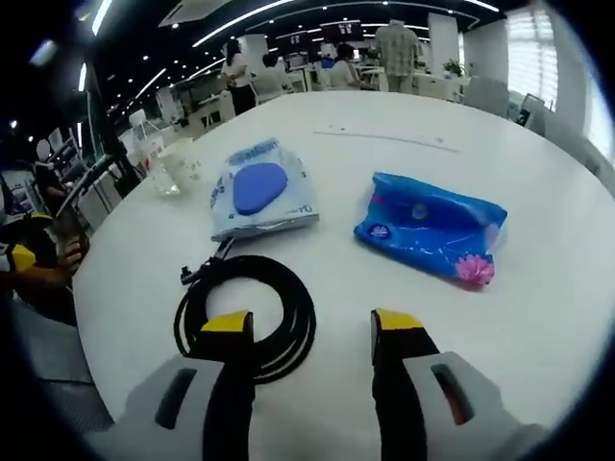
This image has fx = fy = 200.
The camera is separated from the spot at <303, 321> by 13 cm.
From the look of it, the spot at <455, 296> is 12 cm from the camera.
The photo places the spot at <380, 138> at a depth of 33 cm.
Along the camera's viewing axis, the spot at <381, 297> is 14 cm out.
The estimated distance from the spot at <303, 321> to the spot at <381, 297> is 6 cm.
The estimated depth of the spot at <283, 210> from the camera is 21 cm.
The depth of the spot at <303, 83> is 289 cm.
